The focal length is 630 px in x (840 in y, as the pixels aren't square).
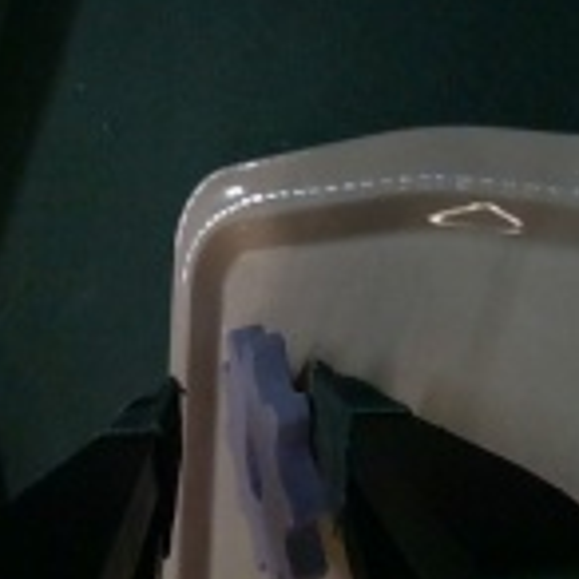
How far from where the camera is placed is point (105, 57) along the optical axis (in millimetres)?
206

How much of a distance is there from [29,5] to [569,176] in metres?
0.183

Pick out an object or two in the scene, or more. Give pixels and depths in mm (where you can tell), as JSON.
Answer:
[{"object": "pink tray", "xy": [521, 339], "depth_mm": 151}, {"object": "gear", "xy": [275, 458]}]

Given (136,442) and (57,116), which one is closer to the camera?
(136,442)

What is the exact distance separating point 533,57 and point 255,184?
0.229ft

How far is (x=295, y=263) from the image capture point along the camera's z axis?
0.174m

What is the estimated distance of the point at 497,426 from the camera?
15.3 centimetres

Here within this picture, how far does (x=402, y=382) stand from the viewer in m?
0.162

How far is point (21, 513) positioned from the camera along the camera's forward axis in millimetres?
85

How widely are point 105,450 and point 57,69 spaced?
0.145 m

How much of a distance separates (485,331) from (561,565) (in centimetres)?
8.1

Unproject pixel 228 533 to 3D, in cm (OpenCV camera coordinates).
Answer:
(-1.8, 5.3, 17.8)

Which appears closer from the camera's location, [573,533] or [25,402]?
[573,533]

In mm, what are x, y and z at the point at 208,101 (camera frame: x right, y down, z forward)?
(-25, -43, 189)

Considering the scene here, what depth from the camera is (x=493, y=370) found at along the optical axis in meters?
0.154

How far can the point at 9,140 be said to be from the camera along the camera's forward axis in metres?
0.222

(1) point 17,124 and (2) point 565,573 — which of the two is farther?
(1) point 17,124

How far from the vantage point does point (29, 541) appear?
0.078 meters
